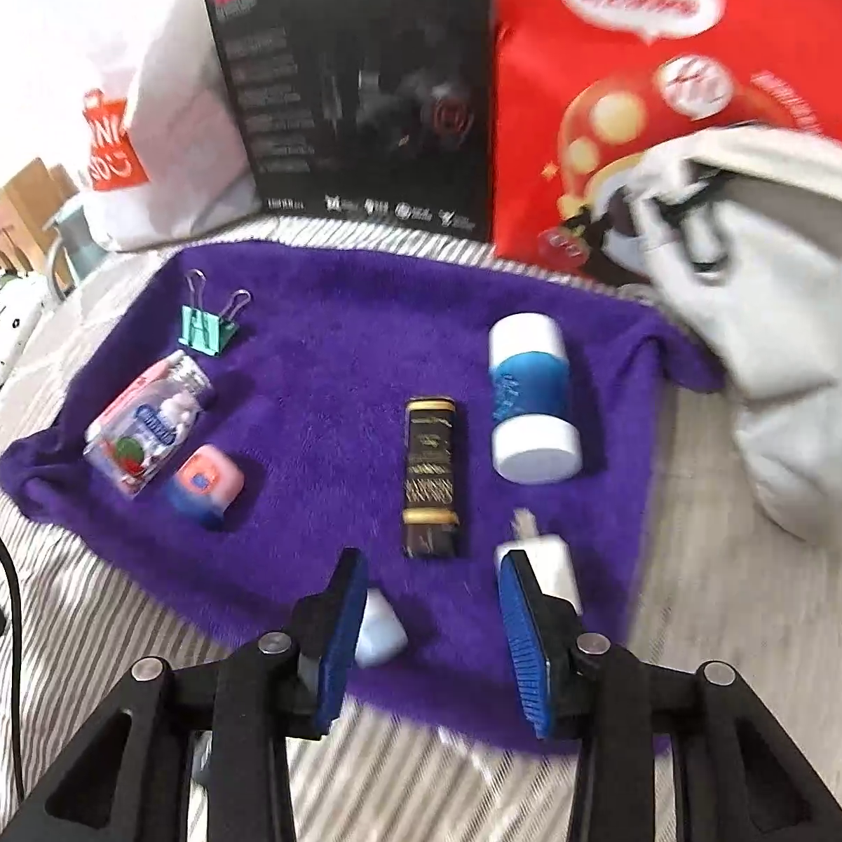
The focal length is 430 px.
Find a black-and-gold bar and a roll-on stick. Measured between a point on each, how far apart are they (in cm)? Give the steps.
Black-and-gold bar: pixel (430, 476), depth ≈ 18.8 cm
Roll-on stick: pixel (531, 402), depth ≈ 17.5 cm
Gap across the image ≈ 5.2 cm
Depth gap = 18.8 − 17.5 = 1.3 cm
Straight-line distance = √(gap across the image² + depth gap²) = √(5.2² + 1.3²) = 5.4 cm
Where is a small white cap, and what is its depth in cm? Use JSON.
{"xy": [381, 630], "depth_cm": 14.8}
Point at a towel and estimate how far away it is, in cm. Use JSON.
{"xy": [320, 325], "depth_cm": 25.1}
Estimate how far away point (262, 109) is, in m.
0.231
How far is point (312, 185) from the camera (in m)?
0.290
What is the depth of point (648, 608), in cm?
16.7
